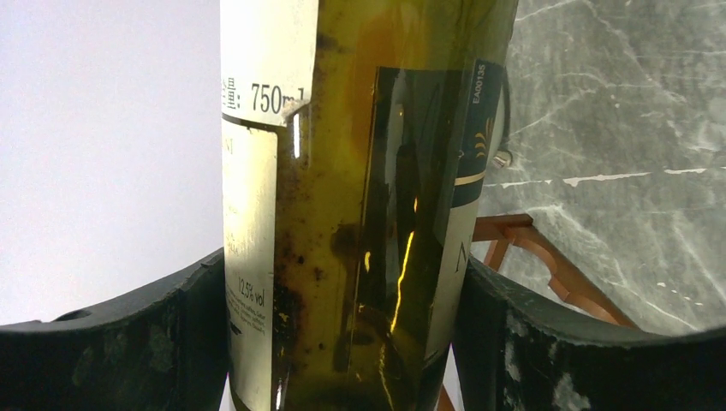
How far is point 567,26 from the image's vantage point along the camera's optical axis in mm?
413

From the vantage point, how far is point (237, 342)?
10.1 cm

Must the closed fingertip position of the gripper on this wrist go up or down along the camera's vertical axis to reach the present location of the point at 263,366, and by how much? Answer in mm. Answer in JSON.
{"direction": "down", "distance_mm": 22}

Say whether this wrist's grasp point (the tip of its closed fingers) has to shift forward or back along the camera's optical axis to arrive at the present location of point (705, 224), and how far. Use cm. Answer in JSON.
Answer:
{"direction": "forward", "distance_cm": 14.5}

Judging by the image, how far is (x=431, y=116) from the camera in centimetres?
7.6

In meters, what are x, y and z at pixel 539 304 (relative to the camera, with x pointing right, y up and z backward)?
(0.043, -0.024, -0.090)

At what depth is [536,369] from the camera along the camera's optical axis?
0.251ft

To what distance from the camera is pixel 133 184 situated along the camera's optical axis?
586mm

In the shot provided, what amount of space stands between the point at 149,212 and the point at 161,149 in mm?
104

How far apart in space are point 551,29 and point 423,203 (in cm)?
46.4

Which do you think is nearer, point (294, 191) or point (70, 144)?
point (294, 191)

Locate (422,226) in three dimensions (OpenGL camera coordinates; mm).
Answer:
(13, -4, -83)

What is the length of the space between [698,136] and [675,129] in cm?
1.9

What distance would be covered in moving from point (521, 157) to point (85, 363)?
51.7cm

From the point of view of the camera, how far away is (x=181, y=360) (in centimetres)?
9.3

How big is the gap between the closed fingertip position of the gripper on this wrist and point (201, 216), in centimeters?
52.4

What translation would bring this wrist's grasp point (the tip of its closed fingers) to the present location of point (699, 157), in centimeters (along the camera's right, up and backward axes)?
(27.9, 5.9, -14.7)

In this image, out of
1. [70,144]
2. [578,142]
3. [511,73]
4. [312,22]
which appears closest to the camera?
[312,22]

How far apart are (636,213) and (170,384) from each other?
0.405 m

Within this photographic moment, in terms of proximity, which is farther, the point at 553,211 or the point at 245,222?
the point at 553,211

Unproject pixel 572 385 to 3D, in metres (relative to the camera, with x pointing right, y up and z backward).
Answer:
(0.037, -0.031, -0.064)

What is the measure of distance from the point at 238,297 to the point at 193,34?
629 mm

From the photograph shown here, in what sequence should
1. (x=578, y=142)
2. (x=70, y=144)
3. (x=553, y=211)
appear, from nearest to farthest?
(x=578, y=142)
(x=553, y=211)
(x=70, y=144)

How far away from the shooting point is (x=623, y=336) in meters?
0.068

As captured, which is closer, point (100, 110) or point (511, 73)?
point (511, 73)

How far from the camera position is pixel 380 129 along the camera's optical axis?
0.074 m

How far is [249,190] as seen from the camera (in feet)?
0.271
